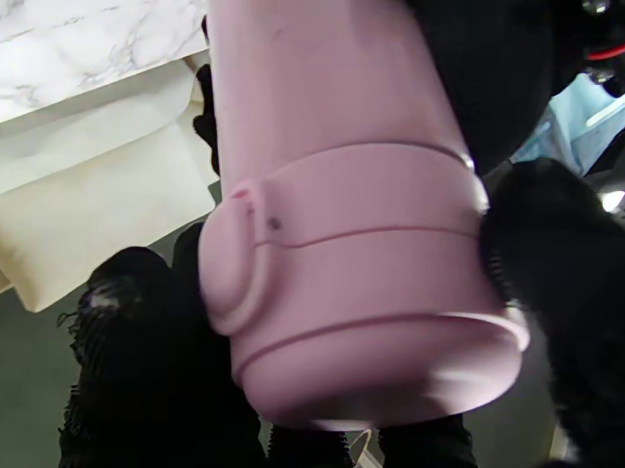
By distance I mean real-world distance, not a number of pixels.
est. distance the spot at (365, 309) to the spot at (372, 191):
2.2 cm
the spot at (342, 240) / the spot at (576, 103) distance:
276.1 cm
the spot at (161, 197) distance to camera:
70.1 cm
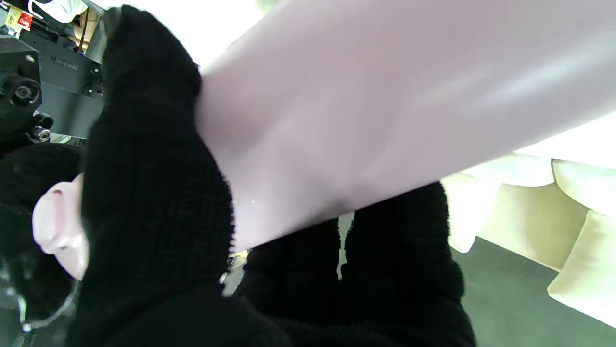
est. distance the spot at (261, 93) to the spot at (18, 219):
18.3 cm
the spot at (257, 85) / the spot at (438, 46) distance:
5.1 cm
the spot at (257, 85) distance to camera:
8.1 cm
